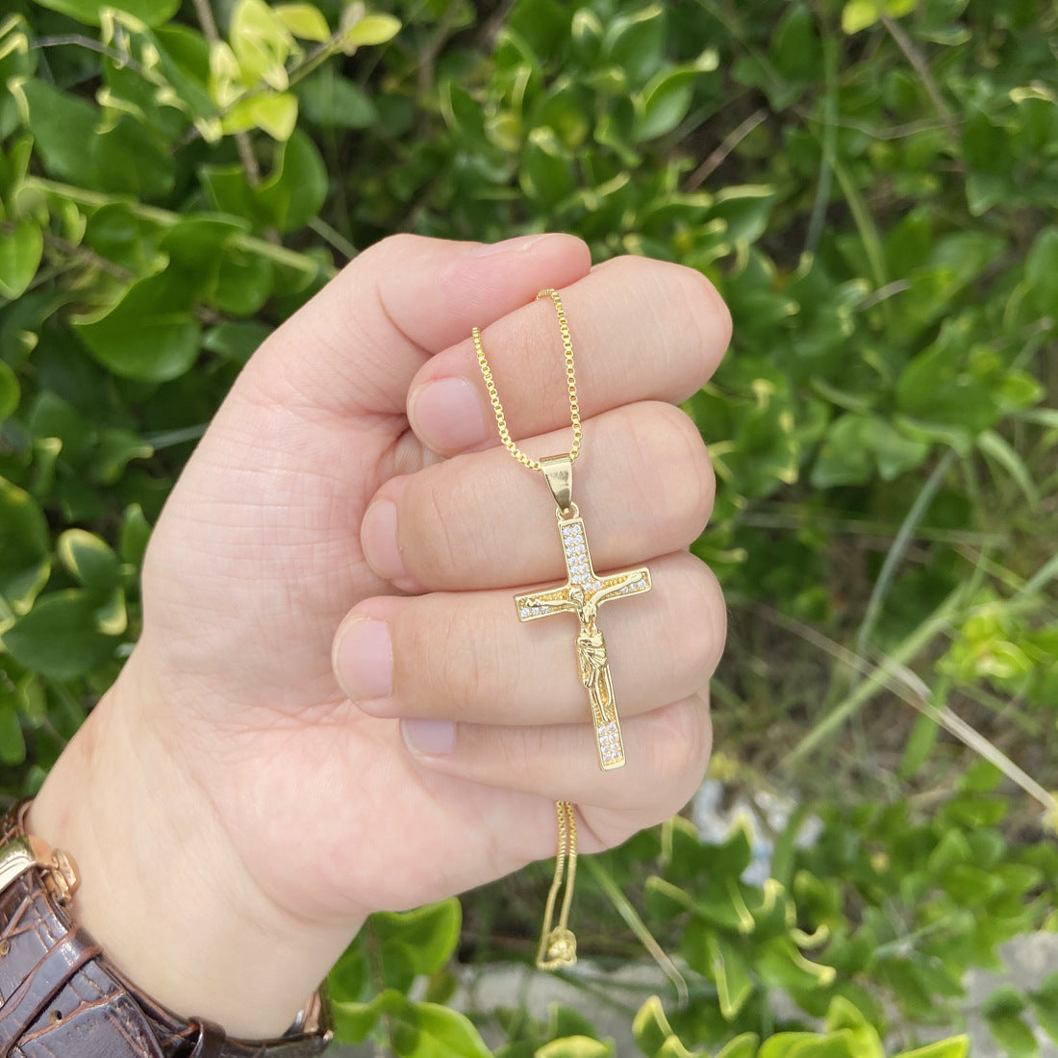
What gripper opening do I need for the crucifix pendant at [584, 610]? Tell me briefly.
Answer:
Close to 0.020 m.
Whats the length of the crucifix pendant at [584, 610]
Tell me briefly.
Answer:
Best guess, 0.047 m.
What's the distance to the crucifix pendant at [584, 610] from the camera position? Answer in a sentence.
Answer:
It's roughly 0.192 m from the lens.
